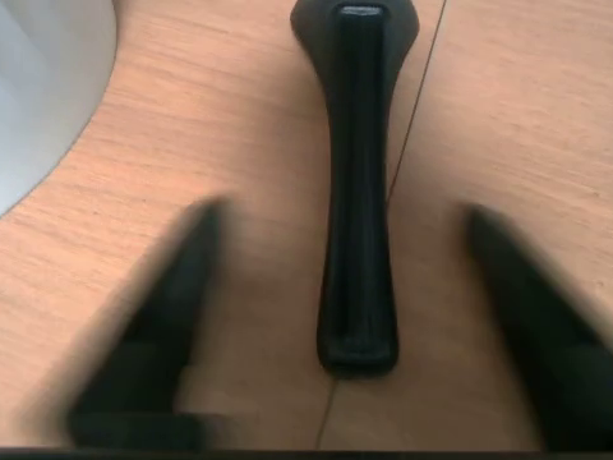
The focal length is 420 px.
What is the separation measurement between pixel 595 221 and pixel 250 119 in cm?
12.4

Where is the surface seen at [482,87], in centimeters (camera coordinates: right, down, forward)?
(6.5, -5.3, 15.4)

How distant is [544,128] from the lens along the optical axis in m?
0.148

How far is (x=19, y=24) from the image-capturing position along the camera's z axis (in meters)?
0.123

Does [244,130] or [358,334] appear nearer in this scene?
[358,334]

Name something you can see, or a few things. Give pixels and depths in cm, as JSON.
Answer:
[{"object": "black utensil handle", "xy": [356, 192], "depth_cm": 13.0}]

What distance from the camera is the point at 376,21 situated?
0.145m

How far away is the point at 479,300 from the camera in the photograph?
0.128 meters

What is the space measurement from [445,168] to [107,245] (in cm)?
11.7

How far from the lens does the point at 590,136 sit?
0.146 metres

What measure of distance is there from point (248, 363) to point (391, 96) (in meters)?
0.100

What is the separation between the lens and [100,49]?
0.510 feet

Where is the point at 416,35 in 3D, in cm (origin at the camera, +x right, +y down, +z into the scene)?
(4.3, -7.5, 16.0)

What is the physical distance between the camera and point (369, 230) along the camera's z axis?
0.412 feet

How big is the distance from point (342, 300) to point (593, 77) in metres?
0.129

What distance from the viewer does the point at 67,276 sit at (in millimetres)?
135
